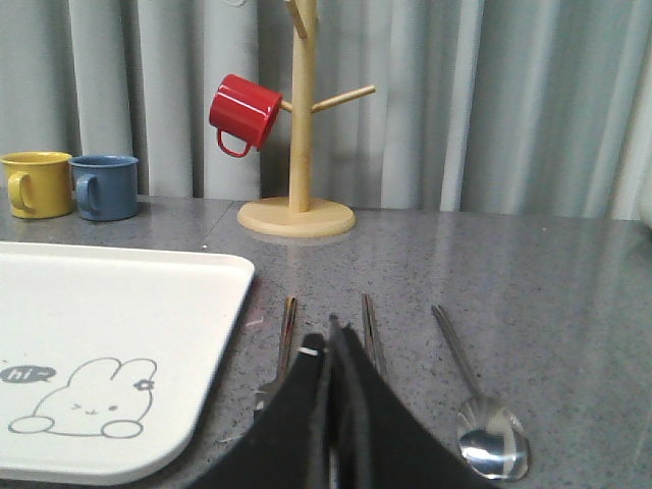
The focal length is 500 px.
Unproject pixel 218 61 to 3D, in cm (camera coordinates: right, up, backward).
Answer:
(-13.8, 22.7, -66.9)

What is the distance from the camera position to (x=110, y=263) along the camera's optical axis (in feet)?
1.505

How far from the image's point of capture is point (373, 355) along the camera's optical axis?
0.338 metres

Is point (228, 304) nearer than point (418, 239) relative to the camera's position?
Yes

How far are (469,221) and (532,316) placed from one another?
286mm

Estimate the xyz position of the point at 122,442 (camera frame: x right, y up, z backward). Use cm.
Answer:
(-9.9, -10.3, -24.9)

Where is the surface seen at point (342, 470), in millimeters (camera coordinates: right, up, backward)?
(3, -38, -80)

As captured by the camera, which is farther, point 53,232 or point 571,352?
point 53,232

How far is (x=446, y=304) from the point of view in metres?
0.423

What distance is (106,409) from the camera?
0.890 feet

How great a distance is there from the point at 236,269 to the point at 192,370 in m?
0.154

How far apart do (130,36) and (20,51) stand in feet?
0.470

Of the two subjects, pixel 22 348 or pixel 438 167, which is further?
pixel 438 167

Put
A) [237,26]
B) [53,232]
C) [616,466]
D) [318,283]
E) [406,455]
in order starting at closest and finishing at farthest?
1. [406,455]
2. [616,466]
3. [318,283]
4. [53,232]
5. [237,26]

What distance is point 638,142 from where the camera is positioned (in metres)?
0.685

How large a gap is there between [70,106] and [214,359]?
1.826 feet

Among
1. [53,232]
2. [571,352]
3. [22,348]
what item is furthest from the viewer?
[53,232]

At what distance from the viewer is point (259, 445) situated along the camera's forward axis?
7.1 centimetres

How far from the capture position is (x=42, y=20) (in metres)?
0.659

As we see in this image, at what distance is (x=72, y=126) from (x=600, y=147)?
0.734 m

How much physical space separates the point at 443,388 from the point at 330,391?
0.787 feet

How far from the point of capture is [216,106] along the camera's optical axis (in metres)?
0.567

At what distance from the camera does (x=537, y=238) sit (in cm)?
62.0
